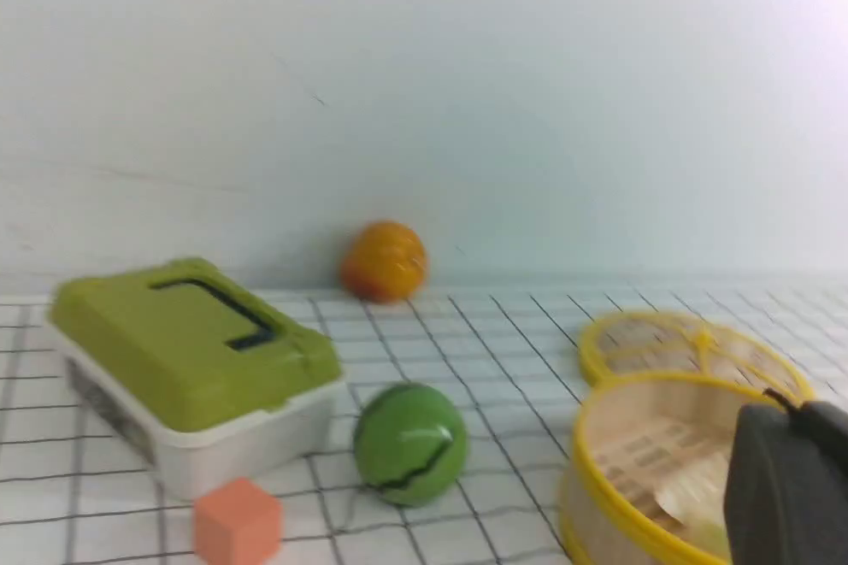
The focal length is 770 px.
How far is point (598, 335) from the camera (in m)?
0.716
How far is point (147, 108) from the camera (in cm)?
64.4
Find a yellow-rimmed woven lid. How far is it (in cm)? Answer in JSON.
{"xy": [635, 341], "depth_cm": 71.8}
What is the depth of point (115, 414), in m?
0.492
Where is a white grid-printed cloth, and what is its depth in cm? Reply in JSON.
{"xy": [50, 499], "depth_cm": 45.8}
